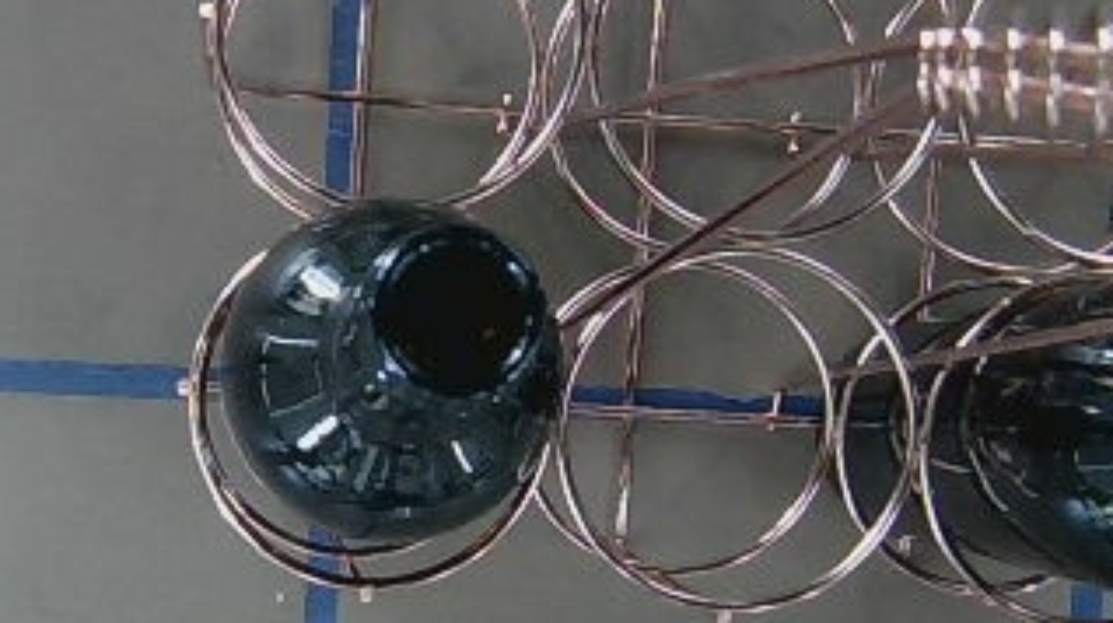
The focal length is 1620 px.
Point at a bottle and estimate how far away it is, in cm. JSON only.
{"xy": [386, 344], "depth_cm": 23.7}
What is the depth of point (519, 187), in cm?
48.8
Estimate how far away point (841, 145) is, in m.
0.47
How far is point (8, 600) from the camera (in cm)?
49.3
